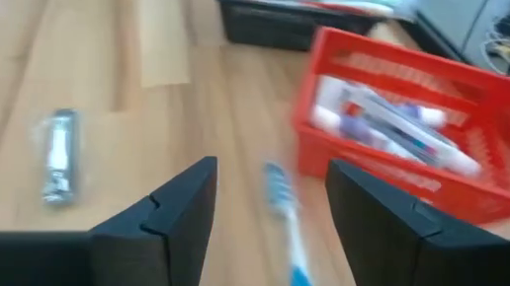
### What planar move lines the claw up with the slim blue-and-white toothbrush located at (292,234), no forward motion? Give it in cm.
right 1.6, then down 8.1

### how far in front of the tool tip is the slim blue-and-white toothbrush located at (292,234), along the approach
Give it in cm.
6.0

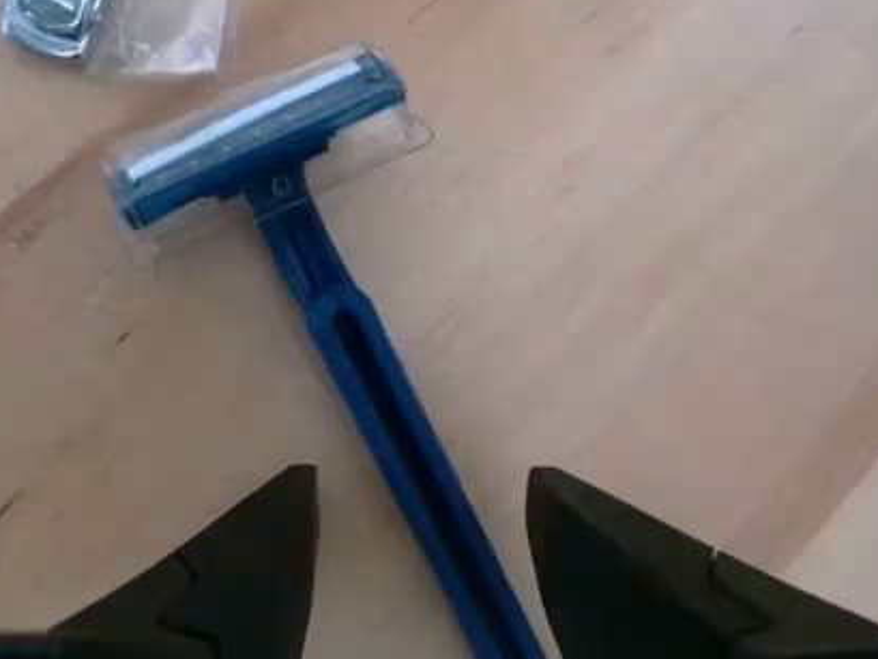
### What planar move lines the claw up with the blue razor located at (314,269), no forward motion? Give it in cm.
left 1.7, then up 3.6

### how far in front of the tool tip is the blue razor located at (314,269), along the approach
Give it in cm.
0.7

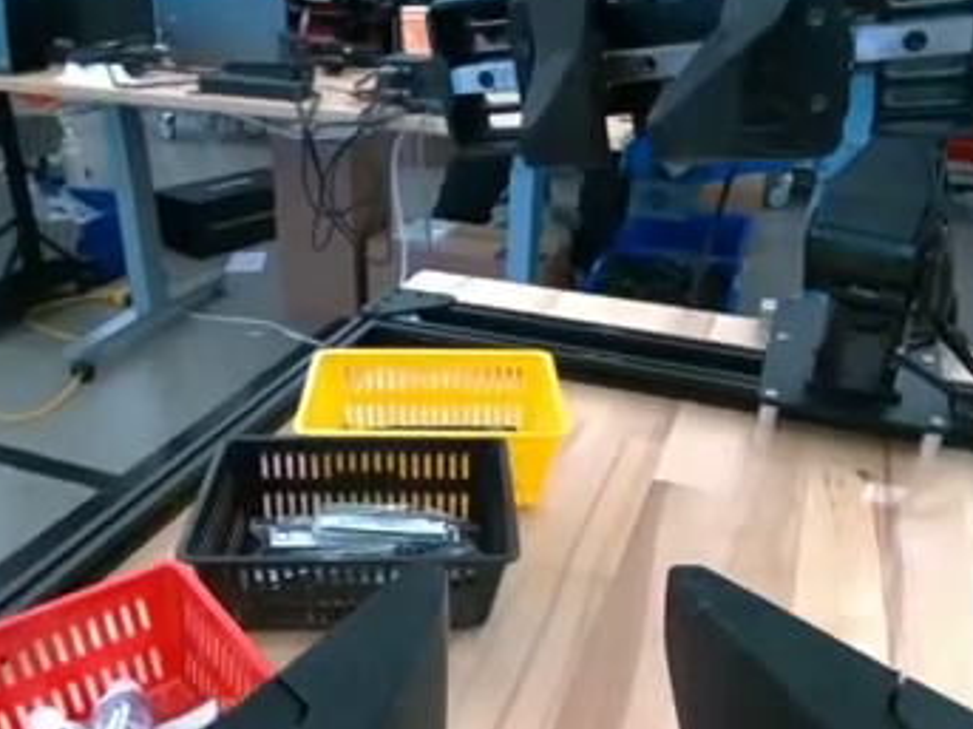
### What planar move lines the claw up with the red basket located at (29,679), no forward motion? Give it in cm.
left 19.4, then down 15.8

### how far in front of the tool tip is the red basket located at (29,679), along the approach
Give it in cm.
22.1

